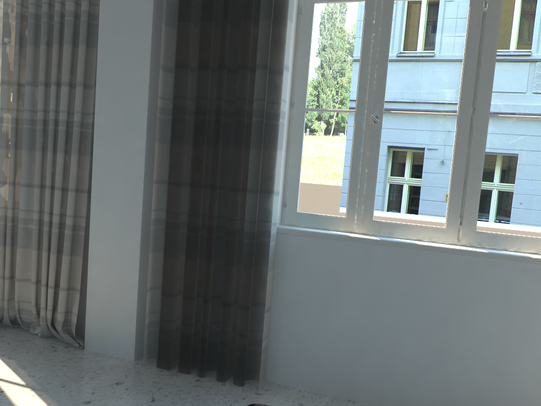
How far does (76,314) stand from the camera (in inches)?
117

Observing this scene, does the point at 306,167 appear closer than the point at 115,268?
Yes

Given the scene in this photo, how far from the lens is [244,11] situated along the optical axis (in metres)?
2.54

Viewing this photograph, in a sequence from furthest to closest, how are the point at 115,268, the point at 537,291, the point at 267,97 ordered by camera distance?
1. the point at 115,268
2. the point at 267,97
3. the point at 537,291

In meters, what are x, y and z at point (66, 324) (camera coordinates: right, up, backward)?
(-1.34, -0.76, -3.07)

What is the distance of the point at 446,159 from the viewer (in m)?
2.48

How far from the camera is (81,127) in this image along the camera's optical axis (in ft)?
9.81

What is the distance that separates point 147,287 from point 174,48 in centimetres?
148

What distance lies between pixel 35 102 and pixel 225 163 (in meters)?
1.41

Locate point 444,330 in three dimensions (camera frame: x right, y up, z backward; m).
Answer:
(0.91, -0.63, -2.44)

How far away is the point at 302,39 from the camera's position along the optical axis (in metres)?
2.68

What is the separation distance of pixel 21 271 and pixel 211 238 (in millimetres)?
1462

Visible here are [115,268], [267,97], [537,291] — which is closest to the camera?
[537,291]

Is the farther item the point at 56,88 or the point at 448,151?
the point at 56,88

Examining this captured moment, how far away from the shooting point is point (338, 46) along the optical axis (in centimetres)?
263

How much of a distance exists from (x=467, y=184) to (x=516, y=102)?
467 millimetres

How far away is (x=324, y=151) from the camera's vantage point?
8.81 ft

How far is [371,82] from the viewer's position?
8.42 ft

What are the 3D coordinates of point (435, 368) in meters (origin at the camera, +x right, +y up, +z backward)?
(0.87, -0.84, -2.46)

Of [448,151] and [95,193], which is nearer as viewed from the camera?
[448,151]

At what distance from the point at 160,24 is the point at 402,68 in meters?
1.44

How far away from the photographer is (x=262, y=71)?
8.28 feet

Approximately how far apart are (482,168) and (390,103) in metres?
0.59
